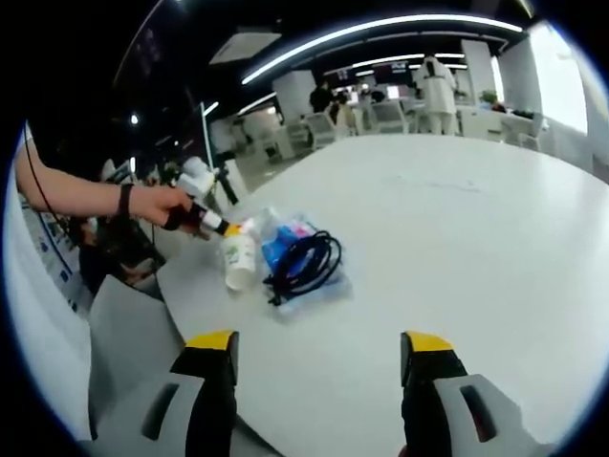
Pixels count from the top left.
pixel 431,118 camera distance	6 ft
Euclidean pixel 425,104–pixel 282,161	10 ft
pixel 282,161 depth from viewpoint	14 ft
